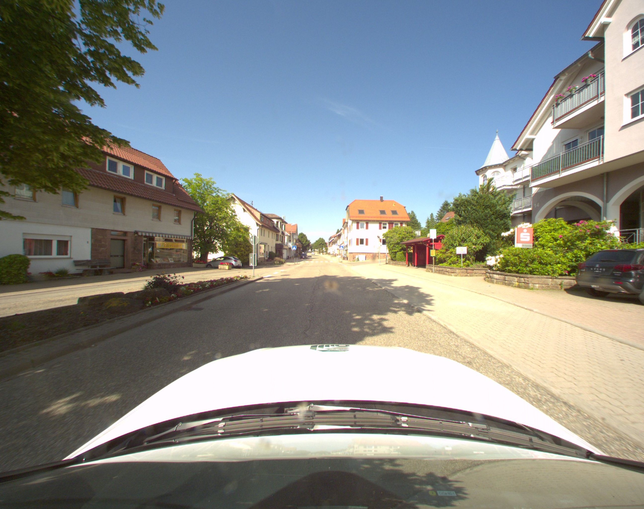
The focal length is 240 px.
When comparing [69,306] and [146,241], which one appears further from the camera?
[146,241]

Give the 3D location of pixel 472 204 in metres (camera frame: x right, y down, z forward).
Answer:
(10.87, -3.54, 17.88)

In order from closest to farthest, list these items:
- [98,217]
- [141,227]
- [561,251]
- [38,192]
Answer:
[38,192], [561,251], [98,217], [141,227]

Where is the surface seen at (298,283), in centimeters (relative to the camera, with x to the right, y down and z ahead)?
(-143, 157, 1239)

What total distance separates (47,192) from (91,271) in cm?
1293

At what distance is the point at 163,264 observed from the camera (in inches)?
792

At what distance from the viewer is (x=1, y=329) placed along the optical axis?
13.6 ft

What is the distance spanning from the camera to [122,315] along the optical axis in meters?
5.40

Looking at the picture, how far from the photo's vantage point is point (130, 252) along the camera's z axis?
17314 mm

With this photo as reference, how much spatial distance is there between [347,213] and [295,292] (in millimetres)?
42537

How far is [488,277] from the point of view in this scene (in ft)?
39.4

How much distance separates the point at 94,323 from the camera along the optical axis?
4.70 meters

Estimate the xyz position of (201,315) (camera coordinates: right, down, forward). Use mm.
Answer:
(-3197, 1564, 6156)

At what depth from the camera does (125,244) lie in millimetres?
17068

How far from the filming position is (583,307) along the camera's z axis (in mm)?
6571

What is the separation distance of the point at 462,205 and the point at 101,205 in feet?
82.0

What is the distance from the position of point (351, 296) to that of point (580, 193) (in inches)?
573

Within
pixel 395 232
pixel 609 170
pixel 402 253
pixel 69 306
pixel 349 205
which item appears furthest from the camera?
pixel 349 205

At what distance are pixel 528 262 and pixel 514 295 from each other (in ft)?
8.03

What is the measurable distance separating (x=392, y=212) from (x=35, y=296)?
142 ft

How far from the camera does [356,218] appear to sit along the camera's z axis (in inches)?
1687

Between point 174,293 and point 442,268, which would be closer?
point 174,293

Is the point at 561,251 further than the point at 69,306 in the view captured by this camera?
Yes
